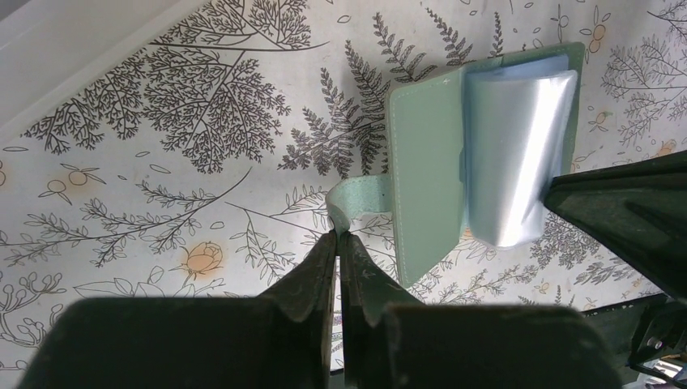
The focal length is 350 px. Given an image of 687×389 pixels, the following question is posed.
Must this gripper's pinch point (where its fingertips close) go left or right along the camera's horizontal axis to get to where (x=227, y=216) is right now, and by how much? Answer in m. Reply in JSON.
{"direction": "left", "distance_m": 0.059}

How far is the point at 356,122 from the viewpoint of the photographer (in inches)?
7.29

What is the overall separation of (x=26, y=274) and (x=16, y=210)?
3.2 centimetres

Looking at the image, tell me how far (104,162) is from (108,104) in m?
0.03

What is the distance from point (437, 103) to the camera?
167mm

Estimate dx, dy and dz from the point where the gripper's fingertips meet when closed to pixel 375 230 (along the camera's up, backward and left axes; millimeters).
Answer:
(-1, -64, -21)

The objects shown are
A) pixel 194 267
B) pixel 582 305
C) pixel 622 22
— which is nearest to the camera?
pixel 194 267

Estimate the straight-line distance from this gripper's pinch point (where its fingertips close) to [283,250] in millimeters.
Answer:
59

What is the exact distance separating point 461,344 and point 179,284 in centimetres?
18.6

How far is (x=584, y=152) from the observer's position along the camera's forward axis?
25.1cm

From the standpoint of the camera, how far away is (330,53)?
0.17 metres

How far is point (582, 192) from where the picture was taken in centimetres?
17.1

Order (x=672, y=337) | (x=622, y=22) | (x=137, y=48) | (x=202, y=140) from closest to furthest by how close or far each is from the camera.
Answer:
(x=137, y=48) → (x=202, y=140) → (x=622, y=22) → (x=672, y=337)

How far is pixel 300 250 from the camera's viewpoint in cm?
20.2

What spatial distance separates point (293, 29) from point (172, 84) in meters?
0.06

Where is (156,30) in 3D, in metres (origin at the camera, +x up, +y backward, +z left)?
(0.069, -0.143, 0.078)

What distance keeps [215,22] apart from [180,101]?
3.8 cm

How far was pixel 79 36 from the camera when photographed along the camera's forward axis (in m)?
0.14

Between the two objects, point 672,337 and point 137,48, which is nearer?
point 137,48

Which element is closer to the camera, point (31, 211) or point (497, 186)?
point (31, 211)

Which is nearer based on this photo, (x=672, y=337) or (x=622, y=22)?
(x=622, y=22)

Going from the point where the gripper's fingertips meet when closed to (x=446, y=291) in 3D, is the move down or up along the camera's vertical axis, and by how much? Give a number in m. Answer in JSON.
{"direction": "down", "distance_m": 0.049}

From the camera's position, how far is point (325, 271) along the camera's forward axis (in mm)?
98

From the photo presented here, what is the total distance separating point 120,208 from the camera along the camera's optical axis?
16.2 centimetres

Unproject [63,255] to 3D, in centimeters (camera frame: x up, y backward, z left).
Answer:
(-2.7, -16.1, 13.2)

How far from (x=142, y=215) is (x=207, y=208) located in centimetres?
3.0

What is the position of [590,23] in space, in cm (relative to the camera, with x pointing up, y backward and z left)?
(10.8, -21.3, -15.1)
